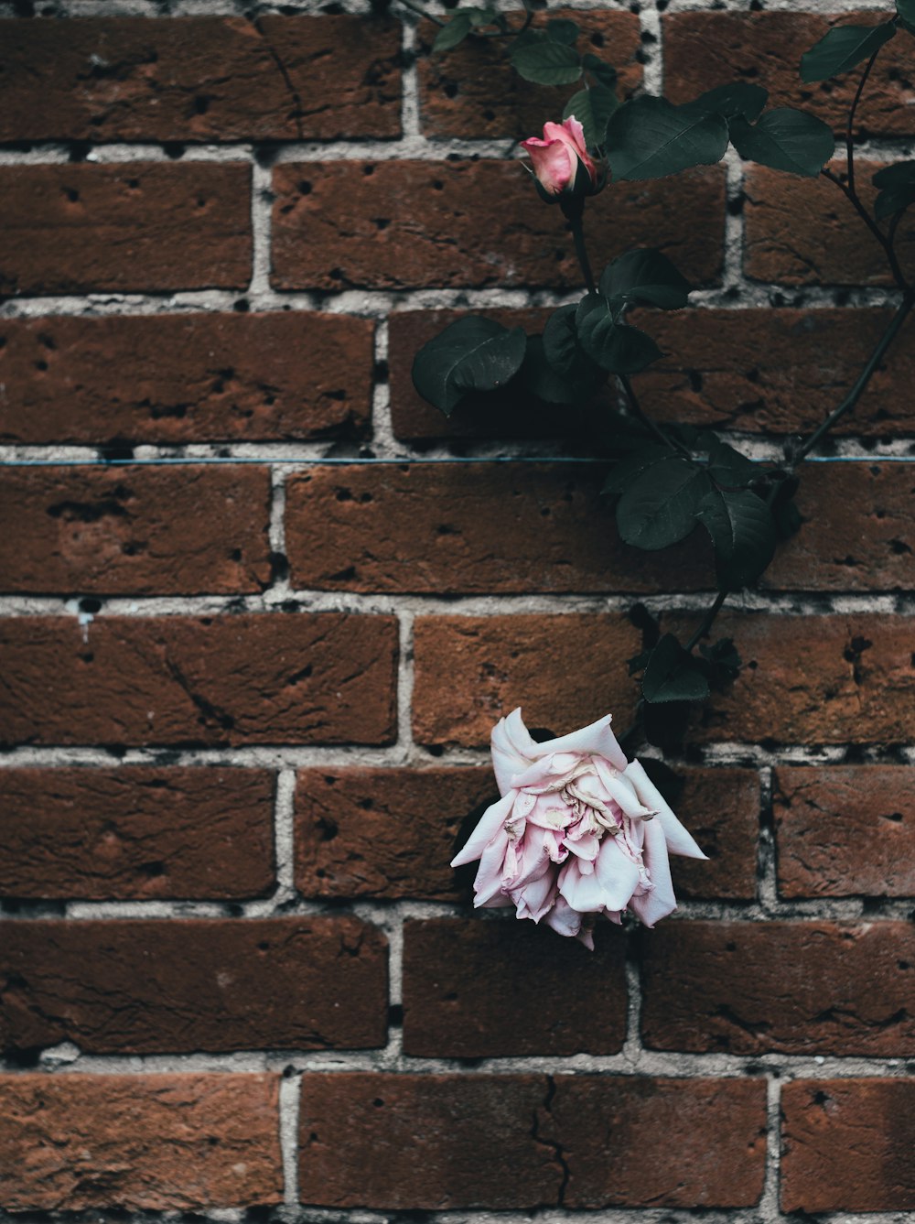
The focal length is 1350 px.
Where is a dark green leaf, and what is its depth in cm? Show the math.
Location: (662, 138)
Endpoints: (607, 142), (726, 135)
Size in pixels = sqrt((726 - 607)**2 + (142 - 135)**2) = 119 px
True size ~ 5.0 cm
Depth = focal length * true size / size in pixels = 1350 * 5.0 / 119 = 56.7 cm
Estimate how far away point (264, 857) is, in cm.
64.0
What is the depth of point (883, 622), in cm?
64.4
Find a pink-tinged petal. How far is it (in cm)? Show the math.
Location: (658, 878)
Endpoints: (652, 926), (656, 820)
Size in pixels = sqrt((656 - 652)**2 + (926 - 820)**2) = 106 px
True size ~ 4.5 cm
Depth = focal length * true size / size in pixels = 1350 * 4.5 / 106 = 57.3 cm
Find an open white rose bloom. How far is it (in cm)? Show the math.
Location: (574, 831)
Endpoints: (490, 741), (669, 912)
Size in pixels = sqrt((669 - 490)**2 + (912 - 741)**2) = 248 px
True size ~ 10.6 cm
Depth = focal length * true size / size in pixels = 1350 * 10.6 / 248 = 57.7 cm
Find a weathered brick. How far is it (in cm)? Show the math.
Location: (538, 1153)
Endpoints: (304, 1142), (762, 1142)
Size in pixels = 762 - 304 = 458 px
True size ~ 21.6 cm
Depth = focal length * true size / size in pixels = 1350 * 21.6 / 458 = 63.7 cm
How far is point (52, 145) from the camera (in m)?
0.650
